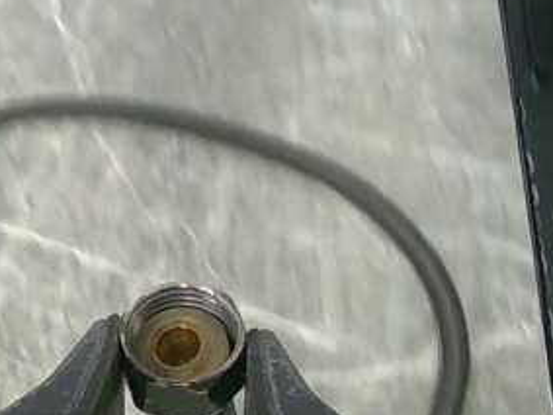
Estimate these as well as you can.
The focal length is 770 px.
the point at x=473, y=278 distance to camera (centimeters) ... 40
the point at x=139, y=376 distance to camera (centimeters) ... 13
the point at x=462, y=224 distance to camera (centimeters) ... 42
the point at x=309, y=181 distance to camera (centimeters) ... 46
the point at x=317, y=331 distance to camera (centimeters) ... 41
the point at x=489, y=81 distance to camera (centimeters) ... 47
